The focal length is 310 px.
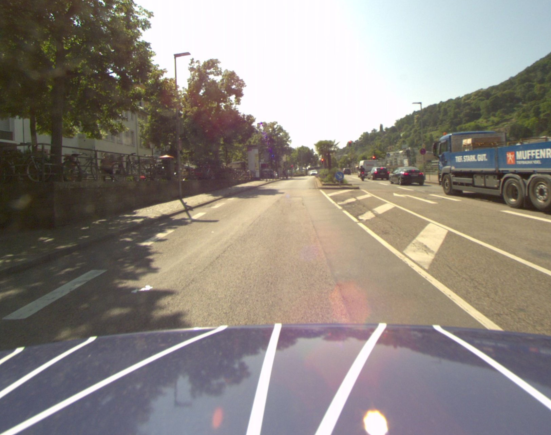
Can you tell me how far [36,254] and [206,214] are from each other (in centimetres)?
562

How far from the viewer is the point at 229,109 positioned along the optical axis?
24.4 metres

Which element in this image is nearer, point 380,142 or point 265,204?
point 265,204

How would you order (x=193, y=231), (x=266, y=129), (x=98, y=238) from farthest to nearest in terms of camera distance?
(x=266, y=129) > (x=193, y=231) > (x=98, y=238)

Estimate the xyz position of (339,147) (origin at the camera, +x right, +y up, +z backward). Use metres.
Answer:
(5.78, 6.39, -27.33)

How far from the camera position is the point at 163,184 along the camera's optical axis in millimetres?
13689

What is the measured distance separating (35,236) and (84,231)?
107 cm

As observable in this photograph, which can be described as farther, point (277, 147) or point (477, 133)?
point (277, 147)

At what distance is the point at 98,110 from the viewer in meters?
10.3

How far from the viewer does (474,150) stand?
484 inches

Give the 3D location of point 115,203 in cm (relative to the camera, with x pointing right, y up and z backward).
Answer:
(-537, 49, -1047)

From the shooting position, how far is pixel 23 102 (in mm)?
11442

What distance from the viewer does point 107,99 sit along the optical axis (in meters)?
12.3

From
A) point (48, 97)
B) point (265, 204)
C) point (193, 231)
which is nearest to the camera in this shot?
point (193, 231)

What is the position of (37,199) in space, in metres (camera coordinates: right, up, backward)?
(-6.10, 0.48, -8.02)

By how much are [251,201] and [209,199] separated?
6.98 feet

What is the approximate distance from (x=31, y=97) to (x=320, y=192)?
1438cm

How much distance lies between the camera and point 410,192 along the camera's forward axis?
1781cm

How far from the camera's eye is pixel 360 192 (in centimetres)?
1833

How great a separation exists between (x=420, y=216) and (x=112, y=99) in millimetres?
11193

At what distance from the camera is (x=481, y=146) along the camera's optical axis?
1245 centimetres

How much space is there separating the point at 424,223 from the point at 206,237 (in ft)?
19.3

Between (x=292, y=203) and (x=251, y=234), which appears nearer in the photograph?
(x=251, y=234)
